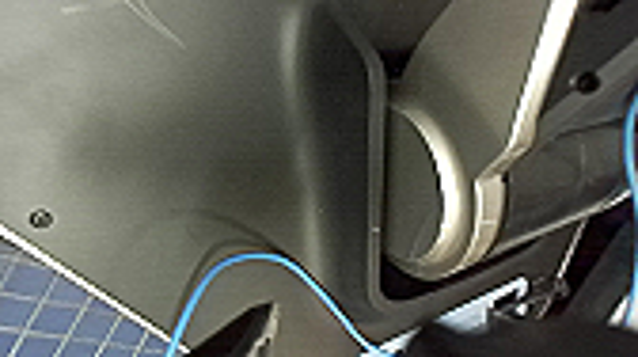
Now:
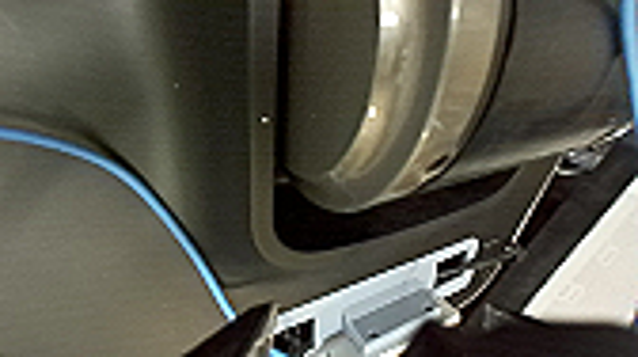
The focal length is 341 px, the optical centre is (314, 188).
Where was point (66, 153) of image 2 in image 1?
[267, 255]
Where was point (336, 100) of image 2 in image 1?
[422, 222]
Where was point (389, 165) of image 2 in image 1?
[456, 256]
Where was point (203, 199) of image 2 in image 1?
[336, 272]
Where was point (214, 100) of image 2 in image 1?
[345, 217]
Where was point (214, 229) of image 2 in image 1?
[342, 290]
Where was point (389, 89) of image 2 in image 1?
[452, 223]
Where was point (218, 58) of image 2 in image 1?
[348, 197]
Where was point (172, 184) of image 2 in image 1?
[318, 265]
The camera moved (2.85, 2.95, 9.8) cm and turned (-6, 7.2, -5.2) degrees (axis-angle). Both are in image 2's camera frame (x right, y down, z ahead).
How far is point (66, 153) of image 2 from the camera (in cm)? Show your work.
In image 1: (267, 255)
Lens distortion: small
Corrected for the turn = (267, 255) rotated by (6, -7.2, 5.2) degrees = (219, 213)
Parallax in x = 219 - 66 = 153 px
Pixels from centre = 219 - 314 = -95 px
Depth = (focal length * move right - pixels from centre * move ahead) / parallax = (341 * 2.85 - (-95) * 9.8) / 153 = (971.85 - (-931)) / 153 = 1902.85 / 153 = 12.4 cm
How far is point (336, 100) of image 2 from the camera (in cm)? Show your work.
In image 1: (422, 222)
Lens distortion: small
Corrected for the turn = (422, 222) rotated by (6, -7.2, 5.2) degrees = (374, 193)
Parallax in y = 193 - 100 = 93 px
Pixels from centre = 193 - 188 = 5 px
Depth = (focal length * move down - pixels from centre * move ahead) / parallax = (341 * 2.95 - 5 * 9.8) / 93 = (1005.95 - 49) / 93 = 956.95 / 93 = 10.3 cm
